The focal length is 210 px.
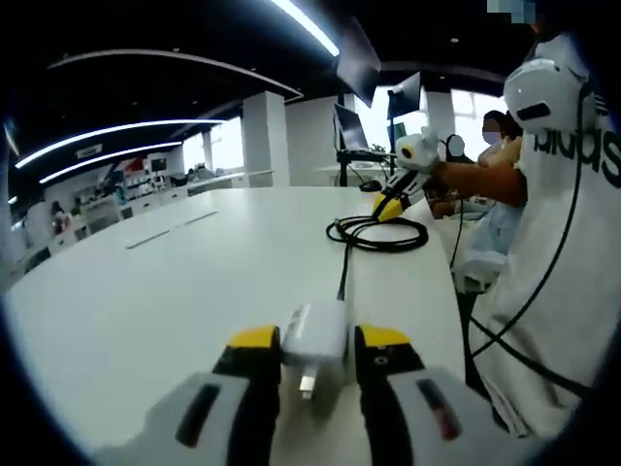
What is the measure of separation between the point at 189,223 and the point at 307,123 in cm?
543.8

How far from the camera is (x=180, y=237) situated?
38.9 cm

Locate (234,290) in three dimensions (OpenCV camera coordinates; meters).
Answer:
(-0.087, 0.064, 0.206)

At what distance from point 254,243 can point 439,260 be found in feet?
0.931

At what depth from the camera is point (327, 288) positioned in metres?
0.204

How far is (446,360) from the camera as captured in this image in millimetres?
100

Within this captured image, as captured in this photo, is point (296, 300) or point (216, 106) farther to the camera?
point (216, 106)

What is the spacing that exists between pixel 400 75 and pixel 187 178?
4.767 metres

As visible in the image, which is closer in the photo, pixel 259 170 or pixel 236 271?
pixel 236 271

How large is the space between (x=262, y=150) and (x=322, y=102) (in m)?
2.186

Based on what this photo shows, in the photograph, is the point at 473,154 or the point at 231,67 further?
the point at 473,154

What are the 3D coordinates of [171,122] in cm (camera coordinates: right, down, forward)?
(-368.1, -282.0, 374.0)

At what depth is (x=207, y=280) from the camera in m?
0.226

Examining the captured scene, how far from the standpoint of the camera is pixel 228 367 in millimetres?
65

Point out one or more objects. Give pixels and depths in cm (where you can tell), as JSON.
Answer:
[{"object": "long white tabletop", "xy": [194, 281], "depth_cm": 22.4}, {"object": "white T-shirt", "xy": [572, 251]}, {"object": "small white box-shaped charger adapter", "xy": [314, 341], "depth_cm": 9.6}, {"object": "thin black Type-C cable", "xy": [377, 232]}]

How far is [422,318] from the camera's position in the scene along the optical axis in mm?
145

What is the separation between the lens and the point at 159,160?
398.4cm

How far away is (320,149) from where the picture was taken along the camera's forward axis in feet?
16.877
